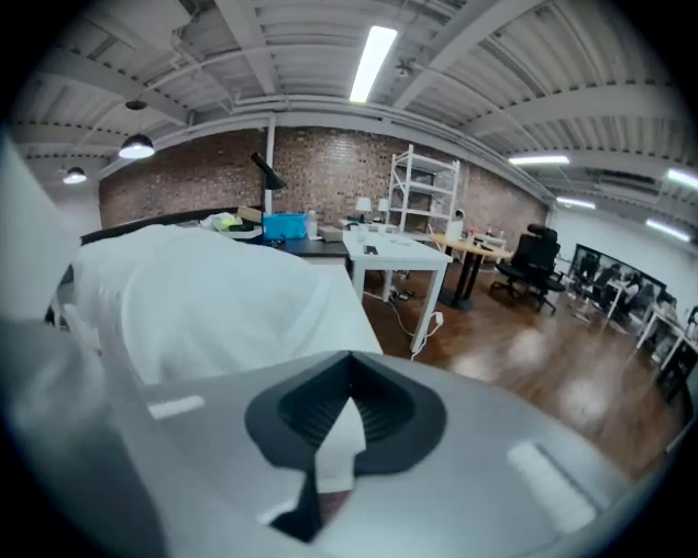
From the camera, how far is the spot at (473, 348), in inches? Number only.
46.9

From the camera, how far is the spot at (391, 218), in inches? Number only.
116.4

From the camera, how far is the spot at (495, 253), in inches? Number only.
49.7

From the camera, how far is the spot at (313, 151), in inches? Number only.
91.3

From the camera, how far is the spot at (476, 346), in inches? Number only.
47.6

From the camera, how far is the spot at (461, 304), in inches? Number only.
68.9

